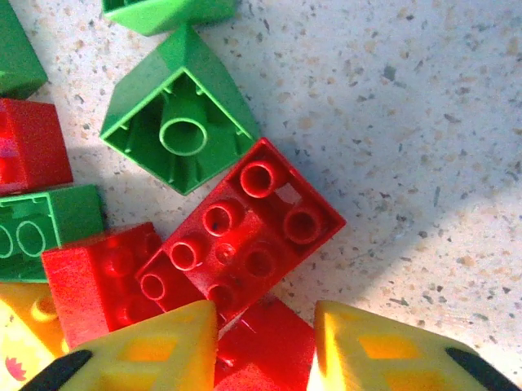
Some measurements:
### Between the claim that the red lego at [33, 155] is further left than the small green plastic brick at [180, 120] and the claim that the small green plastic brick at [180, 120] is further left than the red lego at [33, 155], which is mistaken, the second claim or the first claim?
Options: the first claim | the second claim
the second claim

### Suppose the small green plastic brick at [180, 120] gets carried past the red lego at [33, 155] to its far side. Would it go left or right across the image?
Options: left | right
left

